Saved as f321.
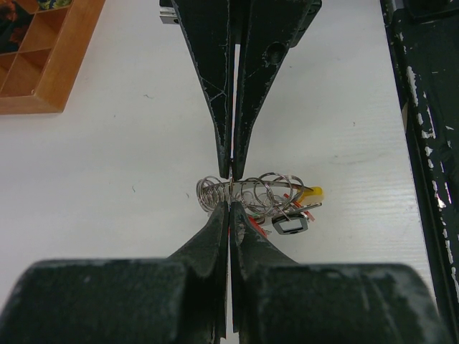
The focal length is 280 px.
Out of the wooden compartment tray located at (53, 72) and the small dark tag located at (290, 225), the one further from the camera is the wooden compartment tray.
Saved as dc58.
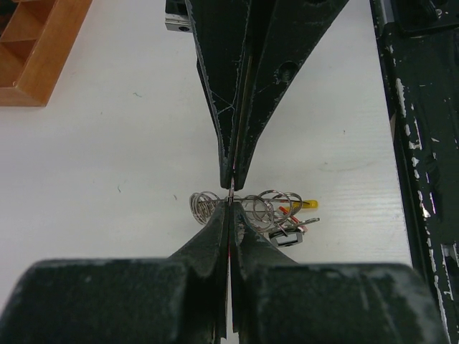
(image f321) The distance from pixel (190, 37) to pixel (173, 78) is 307 millimeters.
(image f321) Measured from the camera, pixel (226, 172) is 157 millimeters away.
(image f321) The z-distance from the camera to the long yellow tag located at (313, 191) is 192 millimeters.
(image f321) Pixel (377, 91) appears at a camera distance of 289 millimeters.
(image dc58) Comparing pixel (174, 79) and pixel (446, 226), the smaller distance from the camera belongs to pixel (446, 226).
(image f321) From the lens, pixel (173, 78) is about 390 millimeters away.
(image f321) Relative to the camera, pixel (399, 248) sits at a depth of 237 millimeters.
